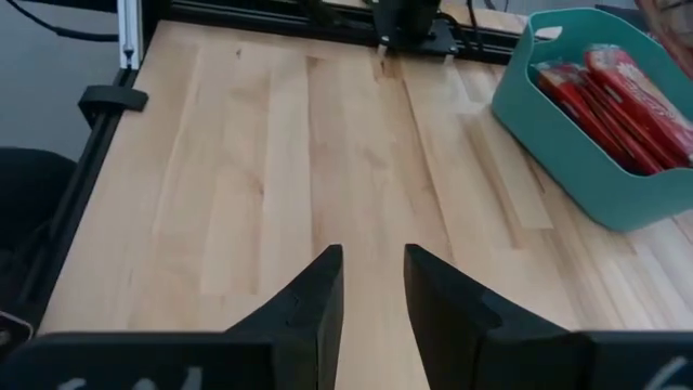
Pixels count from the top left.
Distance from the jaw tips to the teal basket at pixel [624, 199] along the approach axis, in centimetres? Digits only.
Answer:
24.4
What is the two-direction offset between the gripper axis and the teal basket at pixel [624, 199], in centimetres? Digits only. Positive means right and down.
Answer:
28.3, 7.4
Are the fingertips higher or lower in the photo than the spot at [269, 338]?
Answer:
higher
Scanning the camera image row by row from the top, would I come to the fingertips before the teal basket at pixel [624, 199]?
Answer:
no
